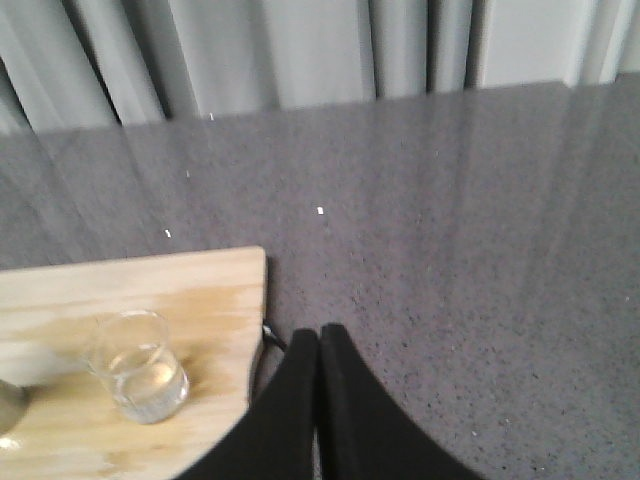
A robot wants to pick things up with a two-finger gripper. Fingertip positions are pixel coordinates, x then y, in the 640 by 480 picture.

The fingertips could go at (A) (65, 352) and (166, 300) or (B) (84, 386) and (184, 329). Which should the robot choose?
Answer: B

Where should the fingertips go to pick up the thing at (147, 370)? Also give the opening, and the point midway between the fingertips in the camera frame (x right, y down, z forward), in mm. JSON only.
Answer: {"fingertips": [[88, 402], [193, 337]], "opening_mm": 70, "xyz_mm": [-114, 88, 311]}

